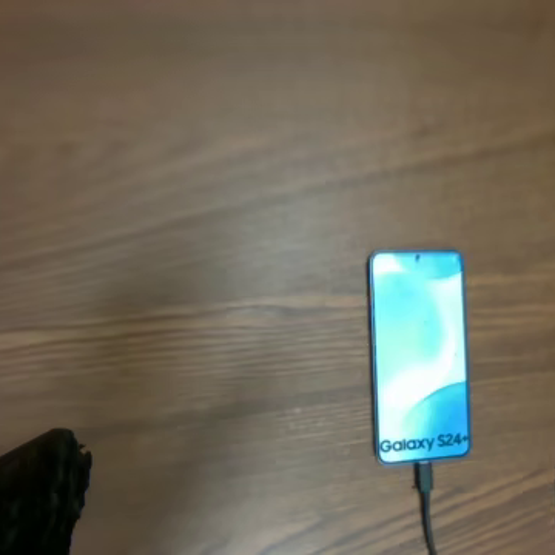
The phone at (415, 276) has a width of 7.3cm.
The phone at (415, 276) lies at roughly 37.9cm from the camera.
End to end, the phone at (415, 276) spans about 15.6cm.
